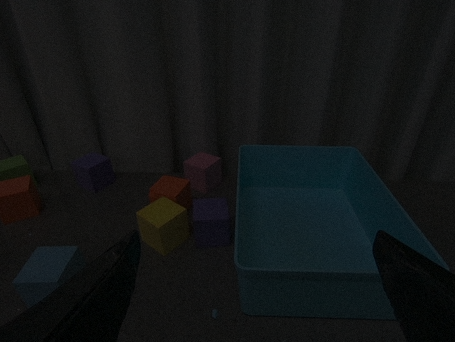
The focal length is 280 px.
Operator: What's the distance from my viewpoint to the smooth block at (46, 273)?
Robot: Roughly 35.1 cm
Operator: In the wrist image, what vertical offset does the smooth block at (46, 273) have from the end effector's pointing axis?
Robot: 21.4 cm down
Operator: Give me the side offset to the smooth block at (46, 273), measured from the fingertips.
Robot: 23.6 cm left
